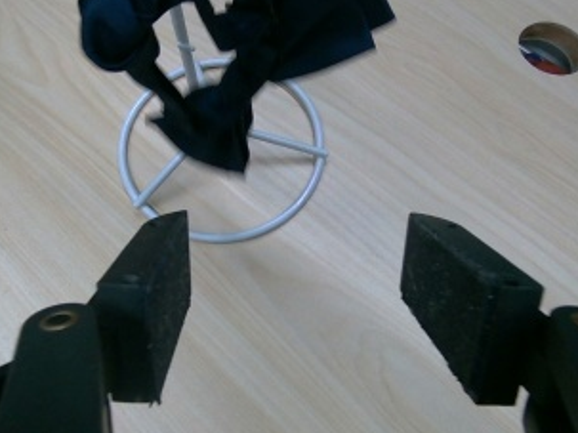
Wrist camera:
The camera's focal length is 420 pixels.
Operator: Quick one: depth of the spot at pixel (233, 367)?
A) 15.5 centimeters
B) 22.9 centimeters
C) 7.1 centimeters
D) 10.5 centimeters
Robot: B
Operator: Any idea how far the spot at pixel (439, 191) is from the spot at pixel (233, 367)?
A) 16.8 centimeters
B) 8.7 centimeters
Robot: A
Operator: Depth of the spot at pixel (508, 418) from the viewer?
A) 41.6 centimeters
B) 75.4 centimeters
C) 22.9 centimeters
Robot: C
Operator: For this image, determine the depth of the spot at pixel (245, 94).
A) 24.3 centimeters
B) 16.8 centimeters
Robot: B
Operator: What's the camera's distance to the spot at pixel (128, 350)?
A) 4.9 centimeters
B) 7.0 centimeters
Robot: B
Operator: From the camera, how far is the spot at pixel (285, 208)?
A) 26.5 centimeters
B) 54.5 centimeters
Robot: A
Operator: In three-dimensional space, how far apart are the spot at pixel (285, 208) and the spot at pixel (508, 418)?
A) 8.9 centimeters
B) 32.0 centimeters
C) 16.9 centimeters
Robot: C
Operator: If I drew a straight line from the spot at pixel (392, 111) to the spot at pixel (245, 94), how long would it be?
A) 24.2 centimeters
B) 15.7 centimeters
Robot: B
